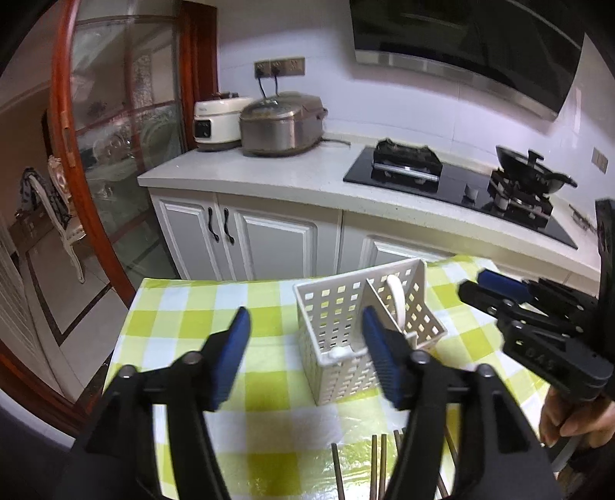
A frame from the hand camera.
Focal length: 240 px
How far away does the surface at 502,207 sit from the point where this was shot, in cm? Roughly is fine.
Maybe 46 centimetres.

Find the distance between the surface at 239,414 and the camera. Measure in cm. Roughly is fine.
I'd say 24 centimetres.

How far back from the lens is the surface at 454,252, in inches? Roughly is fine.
Its depth is about 20 inches.

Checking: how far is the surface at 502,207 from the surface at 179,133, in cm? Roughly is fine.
Straight line: 144 centimetres.

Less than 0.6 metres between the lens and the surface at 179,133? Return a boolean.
false

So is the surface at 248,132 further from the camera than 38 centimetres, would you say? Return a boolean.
true

